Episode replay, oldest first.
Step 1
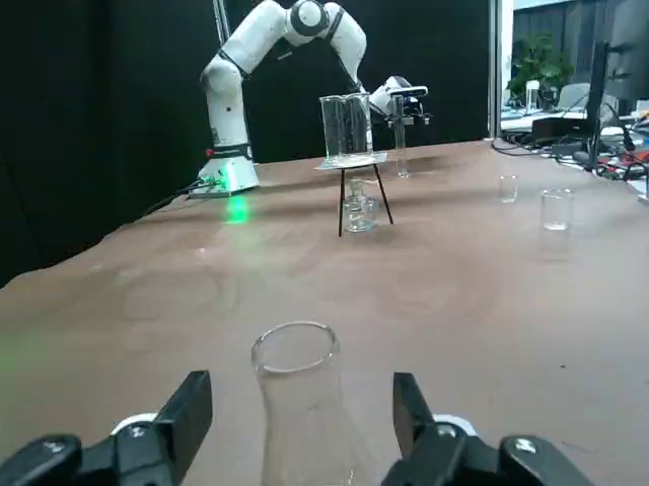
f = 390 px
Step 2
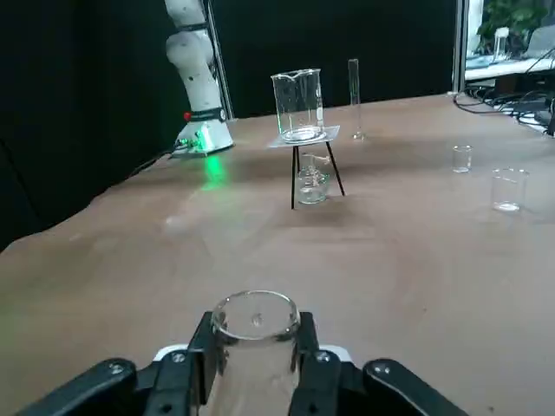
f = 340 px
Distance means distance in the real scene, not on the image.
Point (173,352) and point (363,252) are 41.6 cm apart.
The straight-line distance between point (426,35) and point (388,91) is 27.8 cm.
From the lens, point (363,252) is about 49.2 cm away.
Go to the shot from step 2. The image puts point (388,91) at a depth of 164.9 cm.
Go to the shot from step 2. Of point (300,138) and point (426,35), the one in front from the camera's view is point (300,138).
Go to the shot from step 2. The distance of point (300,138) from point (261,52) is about 124.7 cm.
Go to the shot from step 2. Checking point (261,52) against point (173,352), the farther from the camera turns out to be point (261,52).
